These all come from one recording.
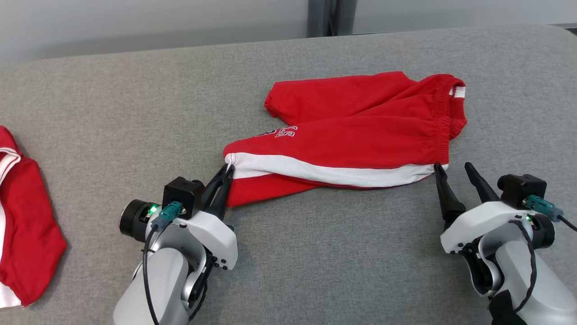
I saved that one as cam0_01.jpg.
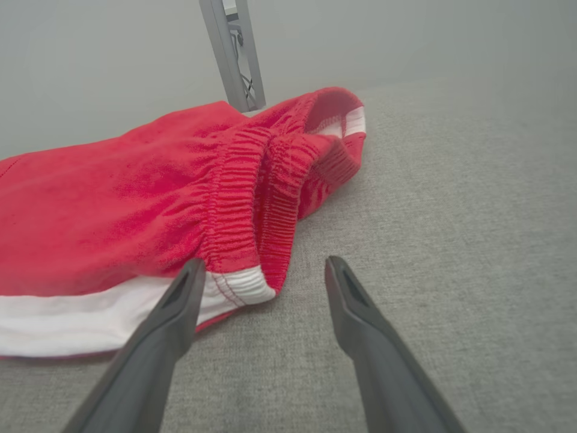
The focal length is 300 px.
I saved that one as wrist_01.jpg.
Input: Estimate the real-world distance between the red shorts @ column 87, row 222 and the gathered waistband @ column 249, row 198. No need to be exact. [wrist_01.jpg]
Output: About 8 centimetres.
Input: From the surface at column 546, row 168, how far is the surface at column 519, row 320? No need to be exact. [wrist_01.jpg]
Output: About 10 centimetres.
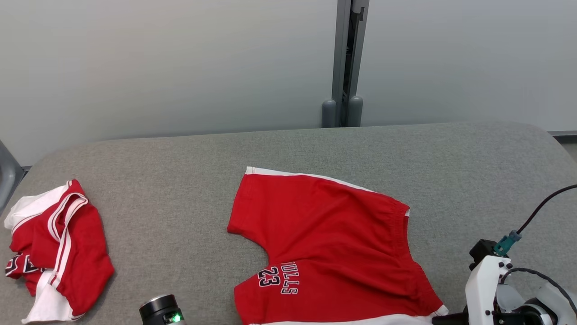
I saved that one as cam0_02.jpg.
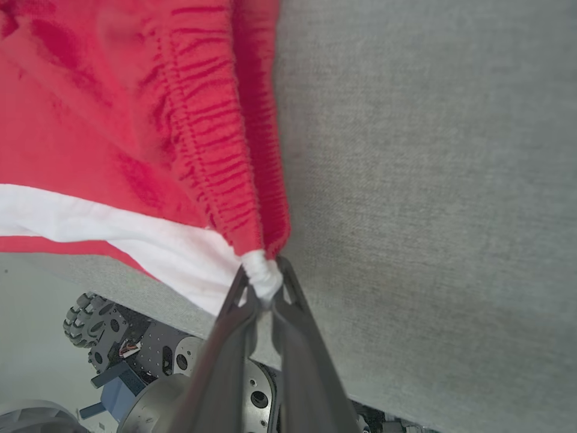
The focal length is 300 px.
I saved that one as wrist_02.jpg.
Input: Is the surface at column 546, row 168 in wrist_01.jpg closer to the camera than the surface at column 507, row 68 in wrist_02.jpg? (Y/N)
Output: N.
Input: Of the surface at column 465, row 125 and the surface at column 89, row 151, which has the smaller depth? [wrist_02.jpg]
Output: The surface at column 465, row 125.
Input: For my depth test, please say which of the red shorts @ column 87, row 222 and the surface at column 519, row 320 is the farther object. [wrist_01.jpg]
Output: The red shorts @ column 87, row 222.
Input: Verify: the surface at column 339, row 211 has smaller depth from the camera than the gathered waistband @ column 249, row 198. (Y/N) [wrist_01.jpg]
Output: N.
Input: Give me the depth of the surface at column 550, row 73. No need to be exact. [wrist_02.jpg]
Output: About 8 centimetres.
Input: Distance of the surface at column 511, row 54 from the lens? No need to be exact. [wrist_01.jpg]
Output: About 54 centimetres.
